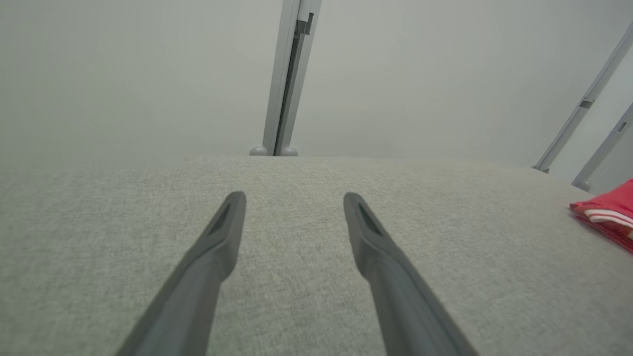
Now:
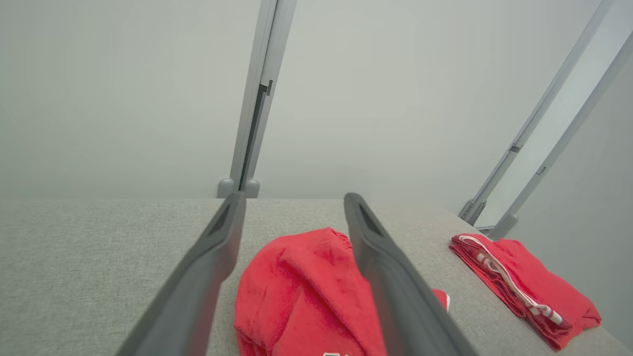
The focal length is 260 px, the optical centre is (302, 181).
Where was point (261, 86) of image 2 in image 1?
[298, 22]
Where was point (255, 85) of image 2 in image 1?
[291, 24]
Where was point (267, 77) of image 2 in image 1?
[306, 10]
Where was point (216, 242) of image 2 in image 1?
on the gripper
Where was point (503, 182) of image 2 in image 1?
[569, 147]
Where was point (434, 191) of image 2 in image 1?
[494, 159]
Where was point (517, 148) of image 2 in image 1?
[588, 103]
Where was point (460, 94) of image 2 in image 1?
[533, 34]
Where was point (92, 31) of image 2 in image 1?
out of view
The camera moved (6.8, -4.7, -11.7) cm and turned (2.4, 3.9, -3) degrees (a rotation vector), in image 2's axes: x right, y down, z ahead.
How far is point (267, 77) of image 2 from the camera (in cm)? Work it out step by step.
Same point in image 1: (306, 10)
Lens distortion: small
Corrected for the turn = (306, 10) rotated by (-2.4, -3.9, 3) degrees = (297, 25)
Parallax in y = 25 - 77 = -52 px
Pixels from centre = 25 - 181 = -156 px
Depth = (focal length * move down - pixels from centre * move ahead) / parallax = (260 * (-4.7) - (-156) * (-11.7)) / (-52) = (-1222 - 1825.2) / (-52) = -3047.2 / (-52) = 58.6 cm
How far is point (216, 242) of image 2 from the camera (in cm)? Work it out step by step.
Same point in image 1: it moves with the camera, so can't triangulate
Depth by eye: about 7.7 cm
